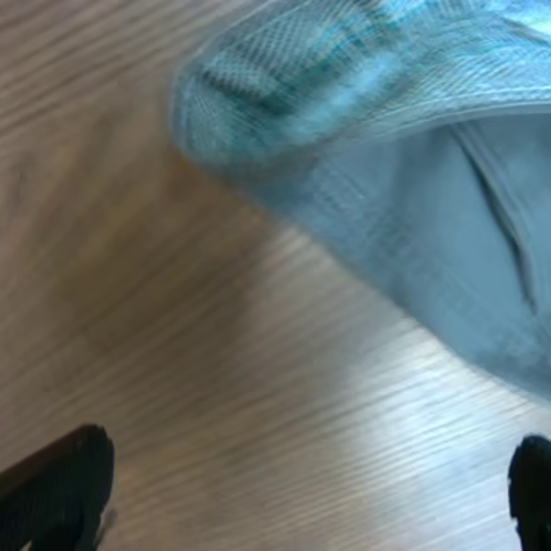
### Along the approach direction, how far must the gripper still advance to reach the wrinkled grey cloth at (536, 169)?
11 centimeters.

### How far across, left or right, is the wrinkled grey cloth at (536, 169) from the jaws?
8 centimeters to the right.

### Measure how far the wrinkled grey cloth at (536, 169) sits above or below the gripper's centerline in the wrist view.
3 centimeters up.

